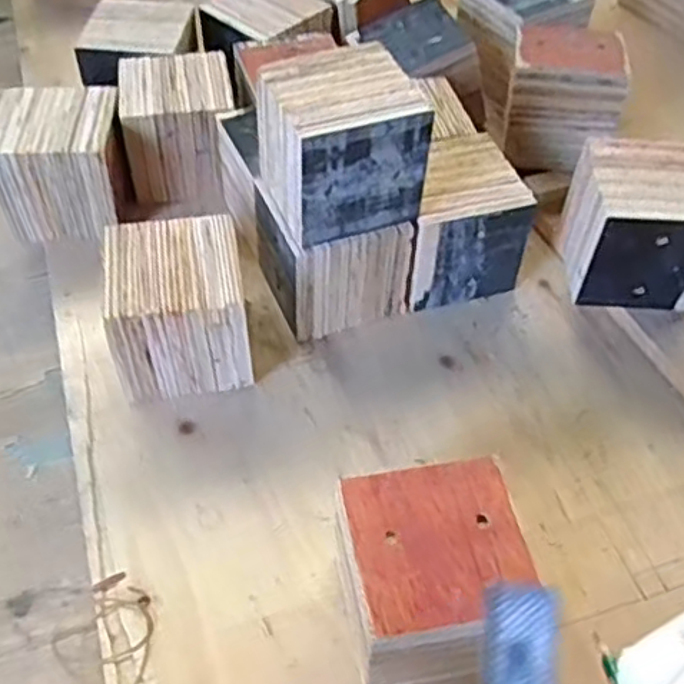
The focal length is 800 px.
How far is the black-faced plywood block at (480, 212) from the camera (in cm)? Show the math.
Edge pixels: (485, 133), (466, 301)
True size ≈ 13.5 cm
Apparent size = sqrt((485 - 466)^2 + (301 - 133)^2) = 169 px
Distance = focal length * true size / apparent size = 800 * 13.5 / 169 = 63.9 cm
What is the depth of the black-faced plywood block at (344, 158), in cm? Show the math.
Edge pixels: (343, 46), (342, 239)
True size ≈ 13.2 cm
Apparent size = sqrt((343 - 342)^2 + (239 - 46)^2) = 193 px
Distance = focal length * true size / apparent size = 800 * 13.2 / 193 = 54.7 cm
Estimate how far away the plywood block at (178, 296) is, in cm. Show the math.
Edge pixels: (162, 219), (184, 396)
True size ≈ 12.8 cm
Apparent size = sqrt((184 - 162)^2 + (396 - 219)^2) = 178 px
Distance = focal length * true size / apparent size = 800 * 12.8 / 178 = 57.5 cm
